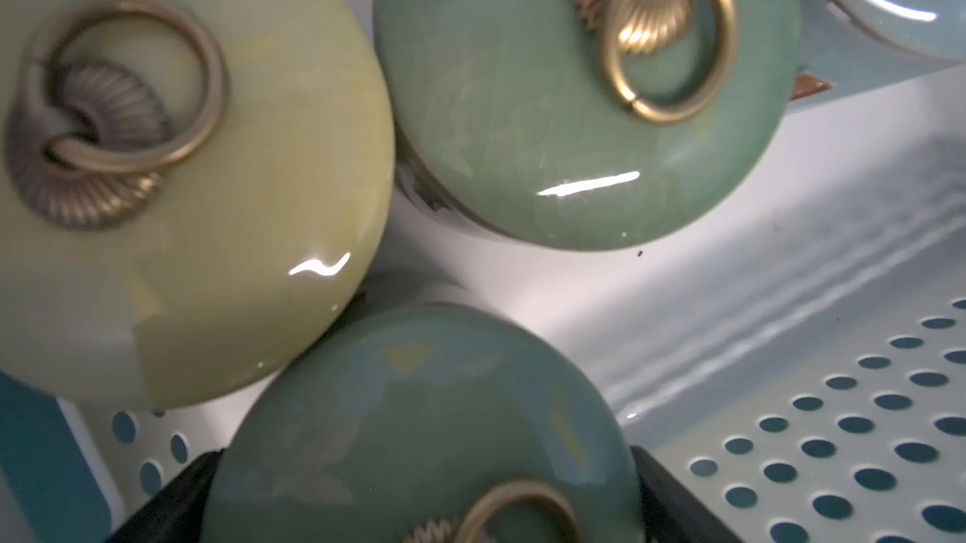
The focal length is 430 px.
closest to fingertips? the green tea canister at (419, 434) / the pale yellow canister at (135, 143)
green tea canister
